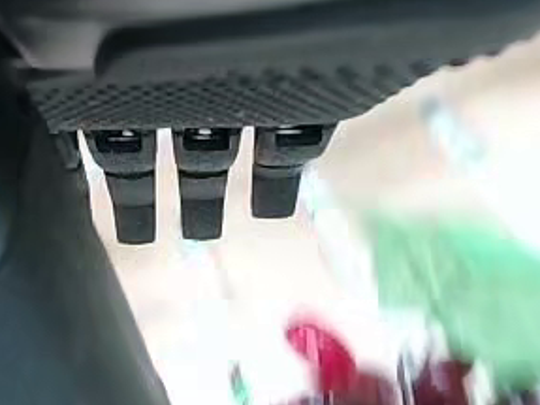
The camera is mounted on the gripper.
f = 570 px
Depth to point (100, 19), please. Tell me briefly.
Relative to the camera, point (100, 19) sits at a depth of 5.5 cm.
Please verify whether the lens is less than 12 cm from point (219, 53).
yep
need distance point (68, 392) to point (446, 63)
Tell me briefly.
The Euclidean distance from point (68, 392) to point (446, 63) measures 5.5 cm.
